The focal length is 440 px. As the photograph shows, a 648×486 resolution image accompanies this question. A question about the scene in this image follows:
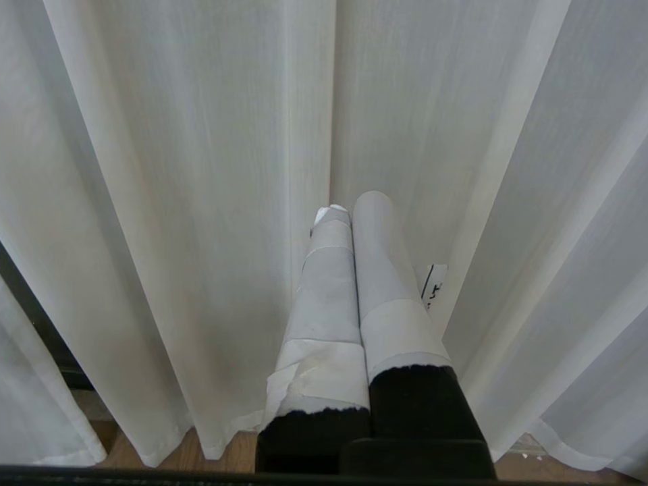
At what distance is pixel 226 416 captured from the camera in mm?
1014

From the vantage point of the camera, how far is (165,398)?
955mm

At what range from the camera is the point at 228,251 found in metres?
0.715

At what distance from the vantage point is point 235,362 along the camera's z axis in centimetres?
93.0

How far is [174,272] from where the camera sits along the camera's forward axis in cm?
72.2

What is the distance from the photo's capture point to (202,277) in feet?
2.451

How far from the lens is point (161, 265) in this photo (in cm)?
70.4

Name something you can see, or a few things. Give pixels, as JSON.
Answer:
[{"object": "wooden floor", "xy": [240, 453]}]

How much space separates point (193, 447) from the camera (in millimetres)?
1035
